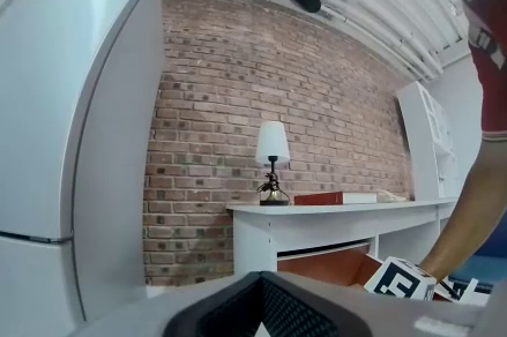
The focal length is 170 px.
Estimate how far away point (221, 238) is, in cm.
83.0
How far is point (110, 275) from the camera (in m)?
0.34
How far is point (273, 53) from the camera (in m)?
1.03
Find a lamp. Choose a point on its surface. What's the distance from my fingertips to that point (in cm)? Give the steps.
Where the fingertips would meet: pixel (264, 269), depth ≈ 11.0 cm
Lamp: pixel (274, 151), depth ≈ 72.7 cm
Ahead = object depth - fingertip depth = 72.7 - 11.0 = 61.7 cm
Right of the fingertips ≈ 8.5 cm
Down from the fingertips ≈ -21.3 cm
Straight-line distance = √(ahead² + right² + down²) = √(61.7² + 8.5² + (-21.3)²) = 65.8 cm
